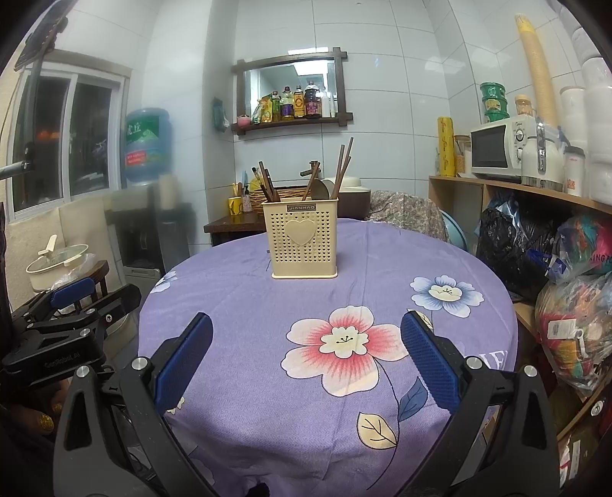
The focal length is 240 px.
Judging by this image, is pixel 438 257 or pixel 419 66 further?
pixel 419 66

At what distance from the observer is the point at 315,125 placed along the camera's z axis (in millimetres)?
1348

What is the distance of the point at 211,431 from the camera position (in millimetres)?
155

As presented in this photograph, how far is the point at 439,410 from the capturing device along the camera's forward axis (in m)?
0.155

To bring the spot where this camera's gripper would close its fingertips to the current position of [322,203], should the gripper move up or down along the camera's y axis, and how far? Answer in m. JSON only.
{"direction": "up", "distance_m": 0.115}

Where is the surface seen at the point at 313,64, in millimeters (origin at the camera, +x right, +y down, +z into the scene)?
(44, -1204, 1215)

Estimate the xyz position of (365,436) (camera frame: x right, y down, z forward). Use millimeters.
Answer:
(50, 162, 147)

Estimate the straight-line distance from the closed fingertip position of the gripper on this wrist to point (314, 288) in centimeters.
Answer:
30.0

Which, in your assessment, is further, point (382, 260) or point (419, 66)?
point (419, 66)

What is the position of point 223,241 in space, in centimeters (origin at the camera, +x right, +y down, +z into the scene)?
(-43.1, -2.7, 116.0)

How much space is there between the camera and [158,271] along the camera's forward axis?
993 millimetres

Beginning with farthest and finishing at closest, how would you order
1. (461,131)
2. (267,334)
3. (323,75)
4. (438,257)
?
(323,75), (461,131), (438,257), (267,334)

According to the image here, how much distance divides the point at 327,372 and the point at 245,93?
1651 millimetres

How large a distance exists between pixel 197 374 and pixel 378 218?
38.03 inches

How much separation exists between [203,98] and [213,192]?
0.547 meters

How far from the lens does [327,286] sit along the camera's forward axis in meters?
0.431

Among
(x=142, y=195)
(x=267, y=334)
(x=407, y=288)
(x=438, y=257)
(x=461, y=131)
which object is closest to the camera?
(x=267, y=334)

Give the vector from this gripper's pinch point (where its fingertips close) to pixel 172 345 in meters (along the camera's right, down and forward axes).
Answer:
(-0.053, 0.002, -0.054)

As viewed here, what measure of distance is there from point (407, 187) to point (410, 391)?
1.424m

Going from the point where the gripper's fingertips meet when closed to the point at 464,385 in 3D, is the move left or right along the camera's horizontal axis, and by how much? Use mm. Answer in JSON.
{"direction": "right", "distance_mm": 53}

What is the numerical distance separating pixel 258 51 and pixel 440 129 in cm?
132.8

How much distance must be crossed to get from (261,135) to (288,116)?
0.765 feet

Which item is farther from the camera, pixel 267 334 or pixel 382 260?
pixel 382 260

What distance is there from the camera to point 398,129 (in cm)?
128.6

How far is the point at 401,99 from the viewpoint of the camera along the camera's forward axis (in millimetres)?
1218

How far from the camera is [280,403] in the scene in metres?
0.193

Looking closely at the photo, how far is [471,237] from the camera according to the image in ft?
3.708
